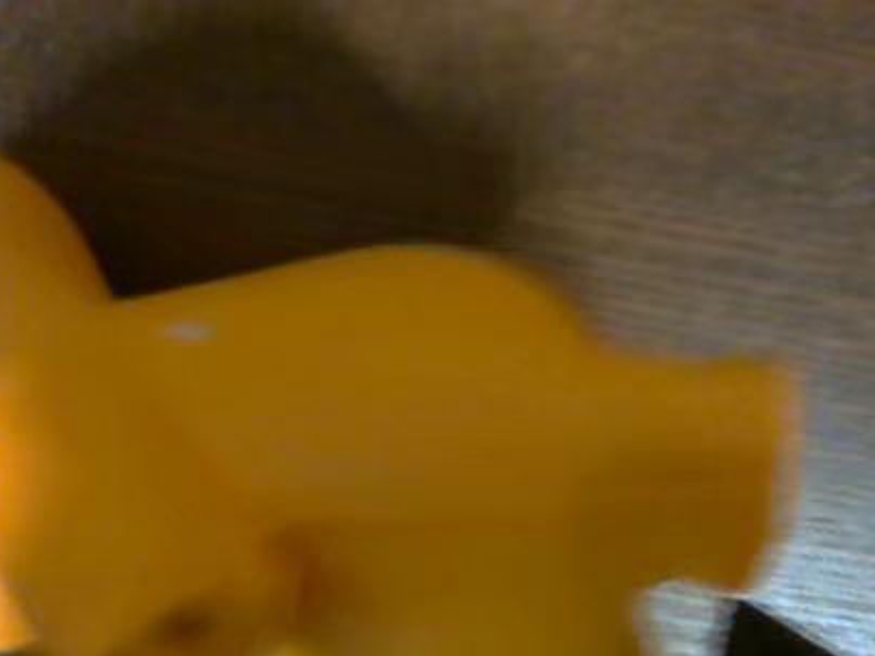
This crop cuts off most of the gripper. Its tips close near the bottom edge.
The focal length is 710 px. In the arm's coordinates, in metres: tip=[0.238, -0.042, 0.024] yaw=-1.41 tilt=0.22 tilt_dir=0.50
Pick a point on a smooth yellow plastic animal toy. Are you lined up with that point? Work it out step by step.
Smooth yellow plastic animal toy: pixel (338, 499)
Where the gripper would land: (419, 640)
Gap right in the picture ~ -0.008 m
Gap up in the picture ~ 0.027 m
Picture right, in the arm's axes = (cos(yaw), sin(yaw)) = (cos(-1.41), sin(-1.41)) = (0.160, -0.987)
Picture up, in the arm's axes = (-sin(yaw), cos(yaw)) = (0.987, 0.160)
Move = gap right * picture right + gap up * picture up = -0.008 * (0.160, -0.987) + 0.027 * (0.987, 0.160) = (0.025, 0.012) m
Goal = tip + move = (0.238, -0.042) + (0.025, 0.012) = (0.263, -0.030) m
Distance to move = sqrt(0.025**2 + 0.012**2) = 0.028 m
Lined up (within 0.02 m)? 0.028 >= 0.02, so no
